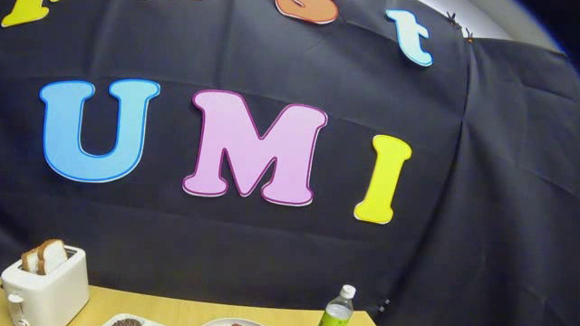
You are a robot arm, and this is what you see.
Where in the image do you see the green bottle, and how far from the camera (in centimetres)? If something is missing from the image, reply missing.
(332, 321), 51.8 centimeters
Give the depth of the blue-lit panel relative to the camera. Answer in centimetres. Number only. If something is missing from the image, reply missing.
missing
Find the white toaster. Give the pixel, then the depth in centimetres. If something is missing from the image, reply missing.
(44, 289), 37.0 centimeters
